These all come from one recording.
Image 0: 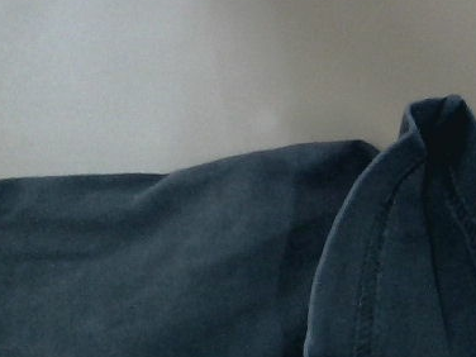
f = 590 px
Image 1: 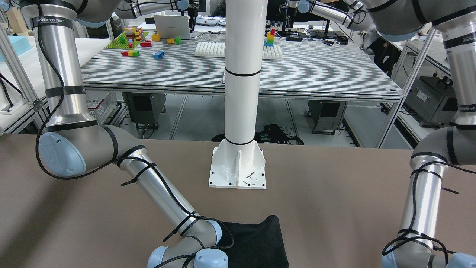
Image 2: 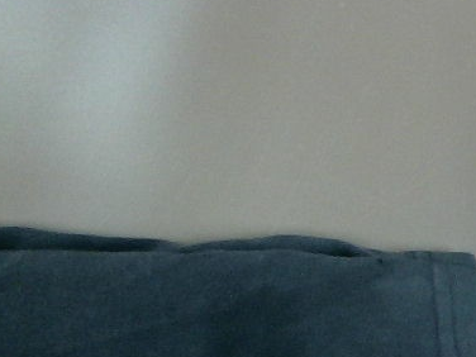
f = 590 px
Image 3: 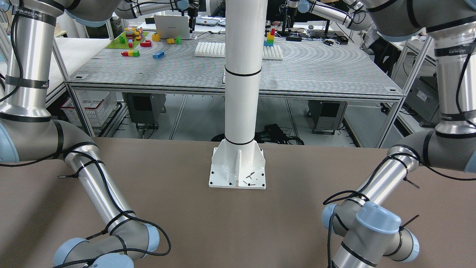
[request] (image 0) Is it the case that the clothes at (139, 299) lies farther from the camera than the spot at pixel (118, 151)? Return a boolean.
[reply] false
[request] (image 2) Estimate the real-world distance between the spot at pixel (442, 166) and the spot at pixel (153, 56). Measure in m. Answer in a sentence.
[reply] The straight-line distance between the spot at pixel (442, 166) and the spot at pixel (153, 56) is 0.134 meters.
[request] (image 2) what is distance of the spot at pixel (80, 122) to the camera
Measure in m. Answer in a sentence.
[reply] The camera is separated from the spot at pixel (80, 122) by 0.243 meters.
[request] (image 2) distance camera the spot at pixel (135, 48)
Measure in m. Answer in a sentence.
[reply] The distance between the lens and the spot at pixel (135, 48) is 0.263 meters.
